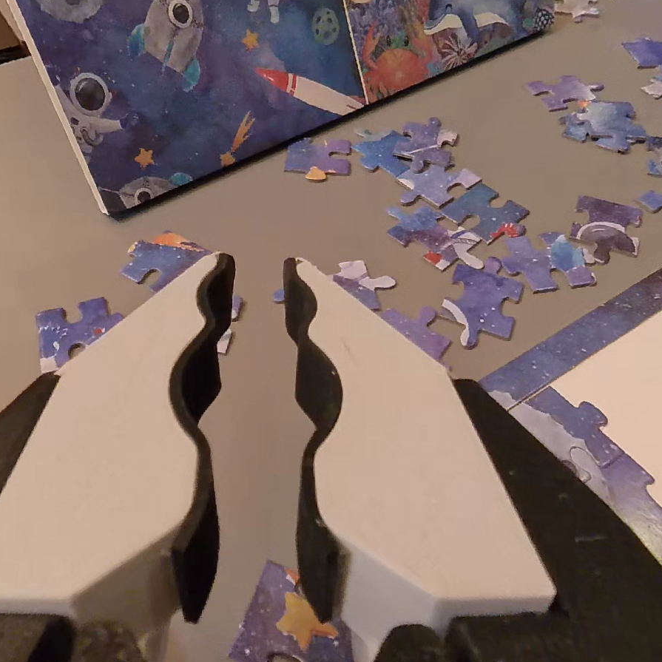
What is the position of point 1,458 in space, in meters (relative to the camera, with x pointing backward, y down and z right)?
(-0.076, 0.017, -0.045)

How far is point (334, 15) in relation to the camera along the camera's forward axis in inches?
11.57

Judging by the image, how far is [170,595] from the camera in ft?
0.227

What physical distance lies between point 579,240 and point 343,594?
0.234m

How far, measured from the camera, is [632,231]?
27.8 centimetres

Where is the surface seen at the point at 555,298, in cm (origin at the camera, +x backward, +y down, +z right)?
(-25.1, -1.4, 8.8)

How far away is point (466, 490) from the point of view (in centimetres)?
7.9

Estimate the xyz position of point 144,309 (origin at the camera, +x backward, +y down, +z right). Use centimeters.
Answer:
(-10.9, -0.4, -3.6)

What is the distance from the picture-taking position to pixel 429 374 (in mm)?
99

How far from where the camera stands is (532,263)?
26.0 cm

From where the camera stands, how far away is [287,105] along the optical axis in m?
0.291

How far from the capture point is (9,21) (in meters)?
0.370

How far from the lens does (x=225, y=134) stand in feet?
0.908
